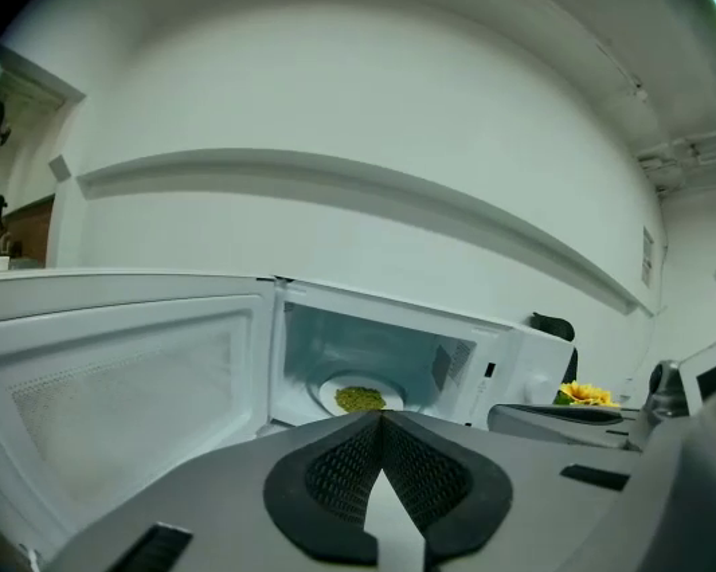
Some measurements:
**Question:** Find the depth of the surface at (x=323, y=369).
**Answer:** 44.5 cm

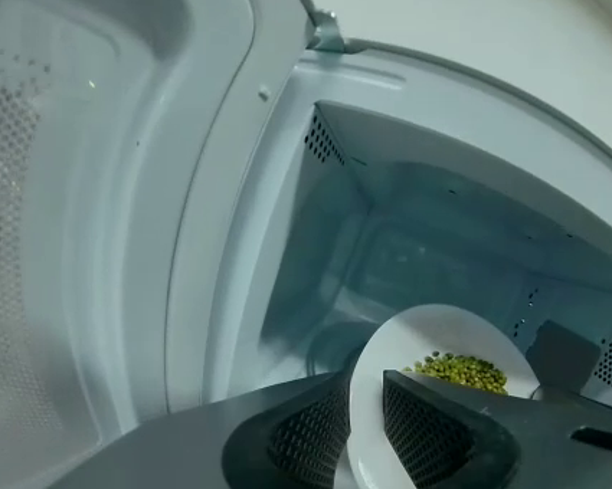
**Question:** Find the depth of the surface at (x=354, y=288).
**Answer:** 34.0 cm

